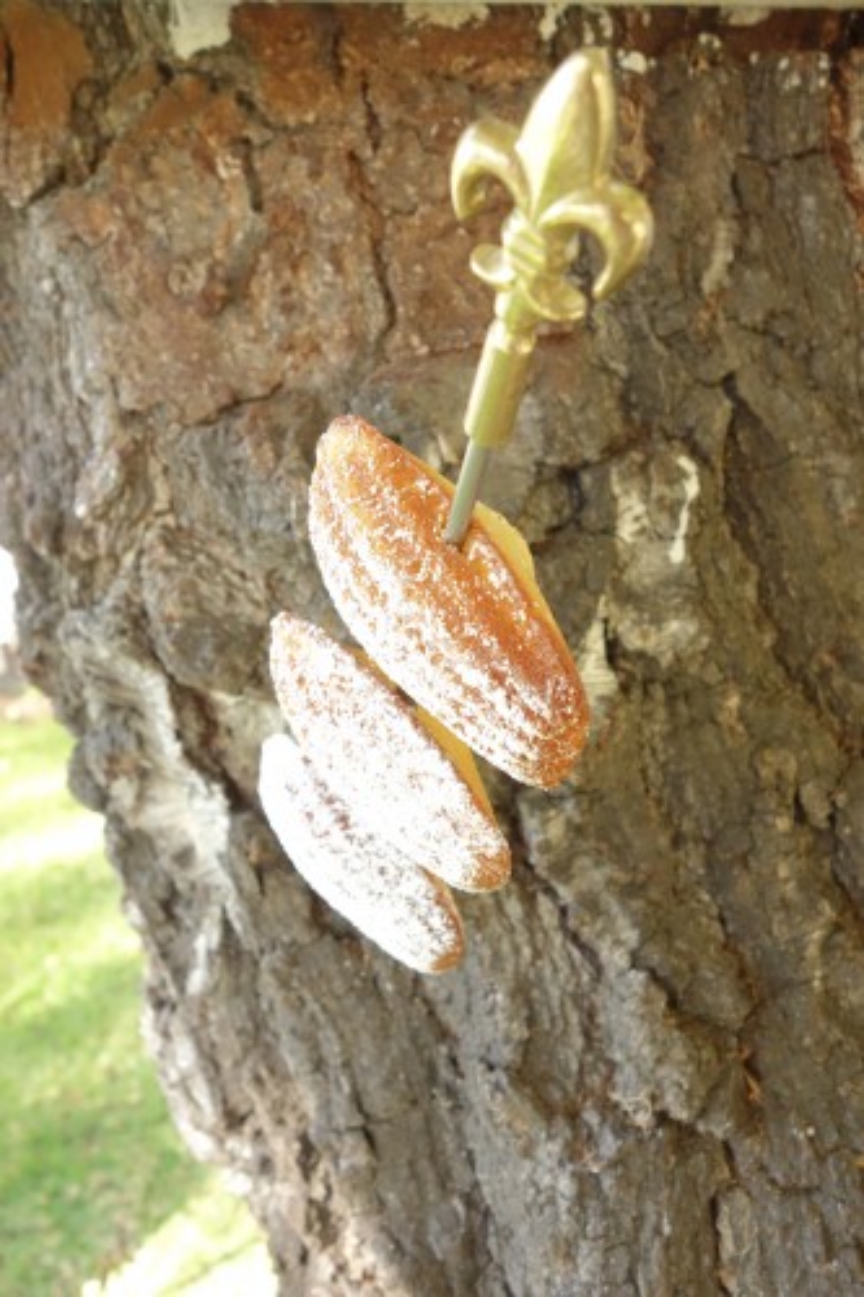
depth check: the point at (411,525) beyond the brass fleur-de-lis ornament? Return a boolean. True
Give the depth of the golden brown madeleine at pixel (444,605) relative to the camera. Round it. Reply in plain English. It's about 19in away.
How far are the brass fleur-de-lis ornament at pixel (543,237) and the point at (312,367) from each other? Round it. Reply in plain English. It's about 7in.
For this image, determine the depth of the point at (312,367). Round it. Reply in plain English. Its depth is about 23in.
